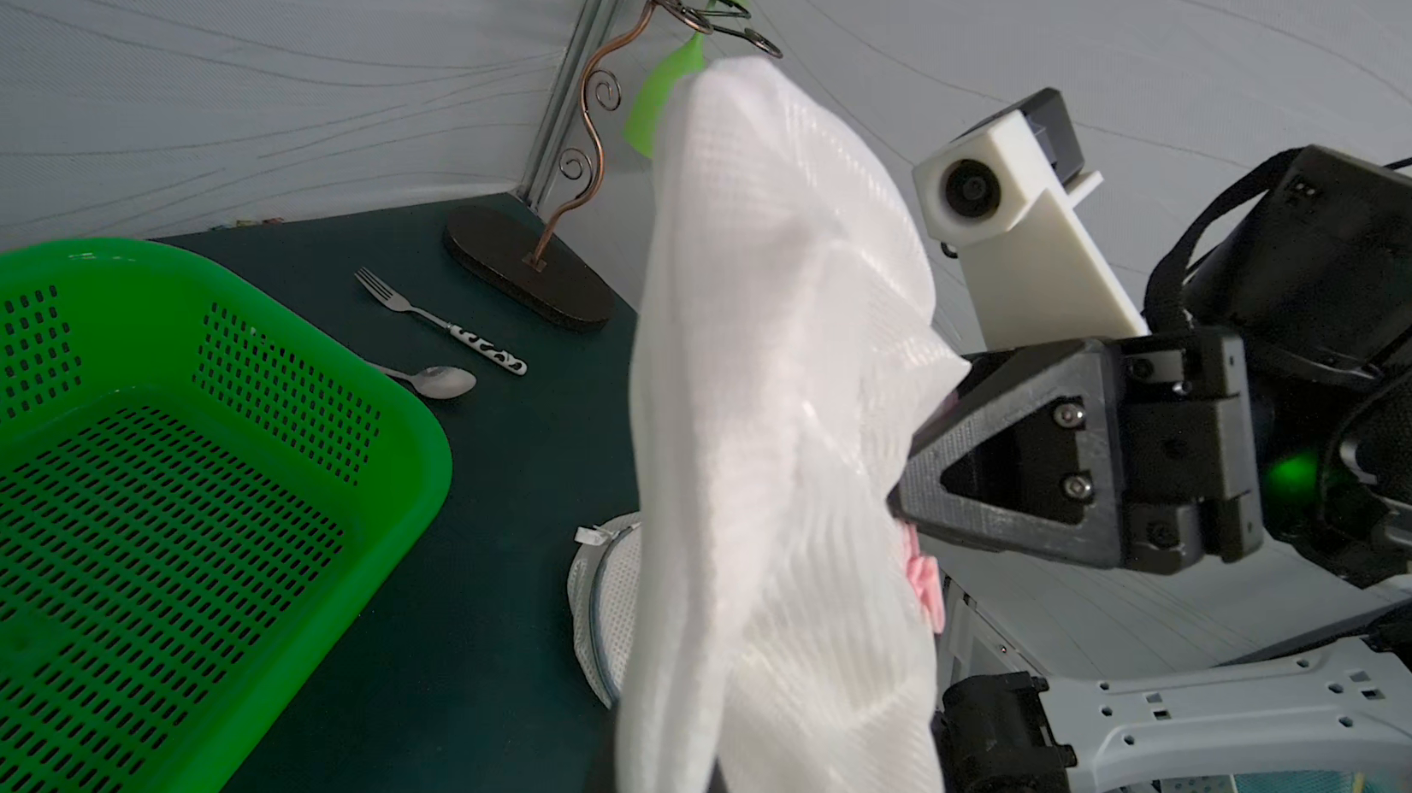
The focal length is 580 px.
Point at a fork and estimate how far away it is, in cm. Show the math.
Position in the image: (368, 279)
Edges: (355, 275), (523, 374)
Size in the image = sqrt((523 - 355)^2 + (374 - 275)^2) = 195 px
Actual size ≈ 18.4 cm
Distance from the camera = focal length * actual size / size in the image = 580 * 18.4 / 195 = 54.7 cm
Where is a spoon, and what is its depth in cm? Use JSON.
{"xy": [441, 382], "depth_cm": 51.8}
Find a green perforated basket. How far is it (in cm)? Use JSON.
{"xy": [145, 485], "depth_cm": 35.7}
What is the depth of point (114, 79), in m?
0.41
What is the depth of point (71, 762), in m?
0.27
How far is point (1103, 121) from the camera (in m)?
0.52
